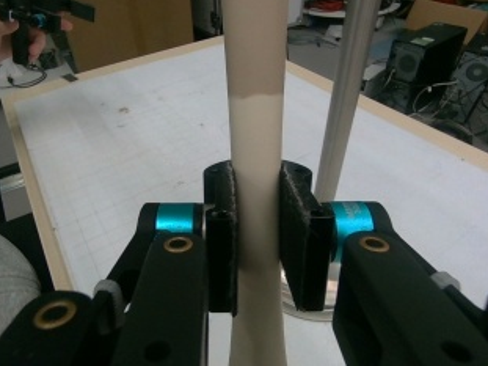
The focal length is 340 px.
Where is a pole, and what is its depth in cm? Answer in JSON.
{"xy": [349, 84], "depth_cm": 22.6}
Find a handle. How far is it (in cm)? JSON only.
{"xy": [253, 84], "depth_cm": 8.1}
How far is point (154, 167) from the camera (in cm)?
48.4
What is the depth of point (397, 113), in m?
0.562
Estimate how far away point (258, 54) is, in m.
0.079
